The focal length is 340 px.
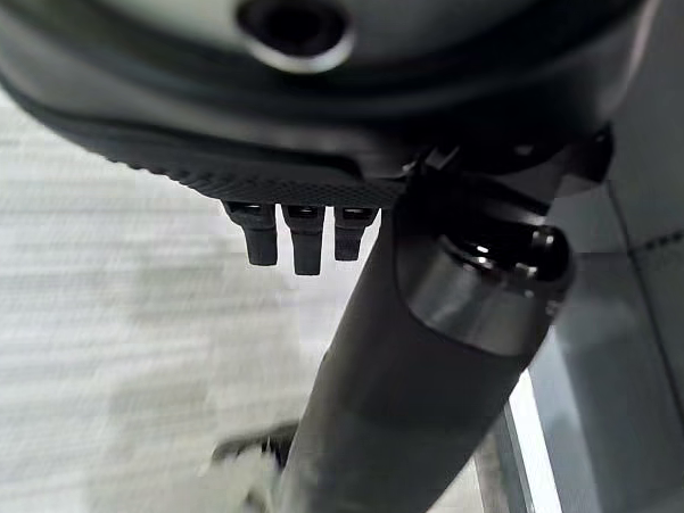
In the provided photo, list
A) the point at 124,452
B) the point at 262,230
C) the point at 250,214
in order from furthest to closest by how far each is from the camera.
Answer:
the point at 124,452 → the point at 262,230 → the point at 250,214

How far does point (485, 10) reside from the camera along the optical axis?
45mm

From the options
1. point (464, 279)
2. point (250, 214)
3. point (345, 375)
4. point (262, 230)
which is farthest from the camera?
point (262, 230)

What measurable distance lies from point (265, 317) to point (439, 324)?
0.573 meters

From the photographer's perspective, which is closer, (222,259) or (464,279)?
(464,279)

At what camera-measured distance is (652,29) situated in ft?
1.937

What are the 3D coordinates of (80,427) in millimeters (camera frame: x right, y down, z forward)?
(-378, 247, 503)

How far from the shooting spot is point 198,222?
0.631m

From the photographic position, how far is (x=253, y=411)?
1.869ft

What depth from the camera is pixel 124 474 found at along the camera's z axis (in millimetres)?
502

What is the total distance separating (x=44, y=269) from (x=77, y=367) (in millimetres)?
163

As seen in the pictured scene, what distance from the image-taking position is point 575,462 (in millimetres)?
508

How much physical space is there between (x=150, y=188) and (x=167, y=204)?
40 mm

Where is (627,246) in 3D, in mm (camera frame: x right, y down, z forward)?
(565, -20, 666)

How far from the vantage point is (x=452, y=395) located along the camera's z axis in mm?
77

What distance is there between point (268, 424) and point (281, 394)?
0.051 m

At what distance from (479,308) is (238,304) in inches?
23.05

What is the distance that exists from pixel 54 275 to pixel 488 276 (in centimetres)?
67.8

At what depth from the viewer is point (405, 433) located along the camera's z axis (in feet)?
0.283

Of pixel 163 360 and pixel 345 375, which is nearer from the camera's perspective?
pixel 345 375

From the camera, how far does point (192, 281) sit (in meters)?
0.601

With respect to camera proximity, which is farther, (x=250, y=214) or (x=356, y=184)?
(x=250, y=214)

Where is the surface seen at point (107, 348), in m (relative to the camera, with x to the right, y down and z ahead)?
(-0.362, 0.143, 0.542)
